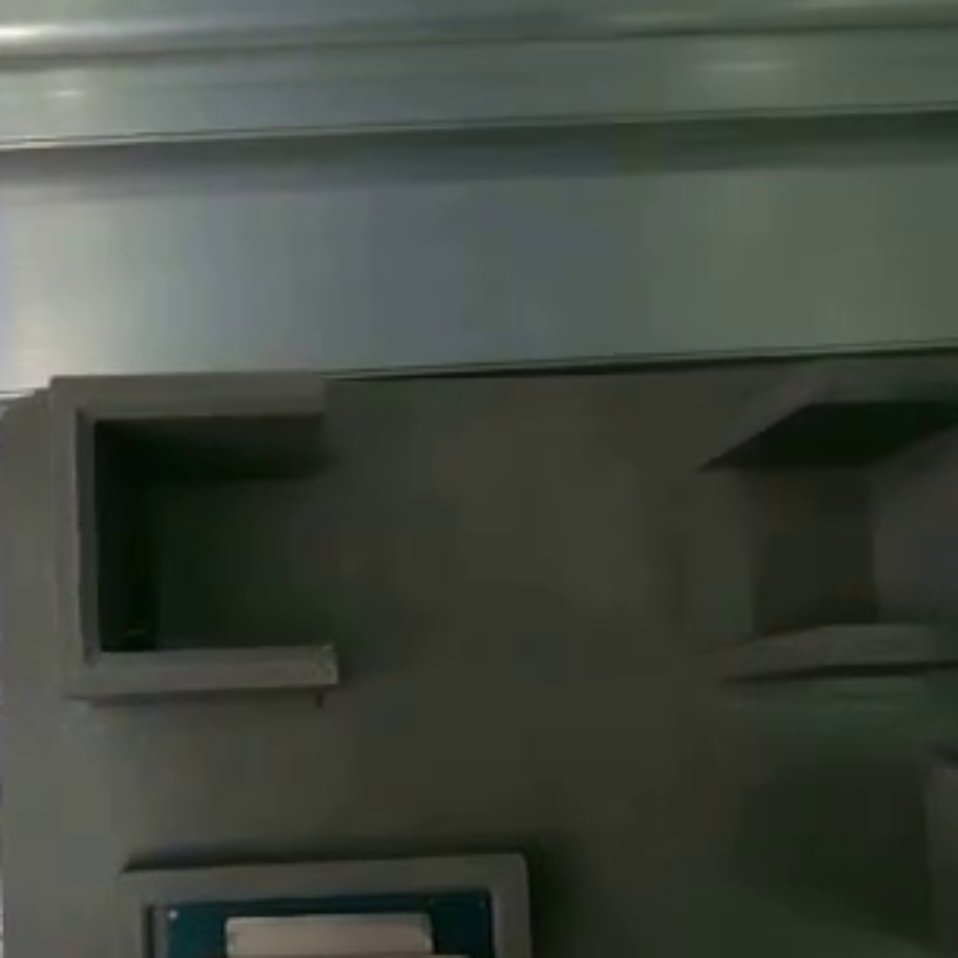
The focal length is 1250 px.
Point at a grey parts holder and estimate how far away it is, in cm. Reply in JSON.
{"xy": [883, 524], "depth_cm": 18.9}
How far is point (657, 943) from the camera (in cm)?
18.8
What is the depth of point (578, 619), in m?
0.189
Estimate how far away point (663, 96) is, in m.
0.202
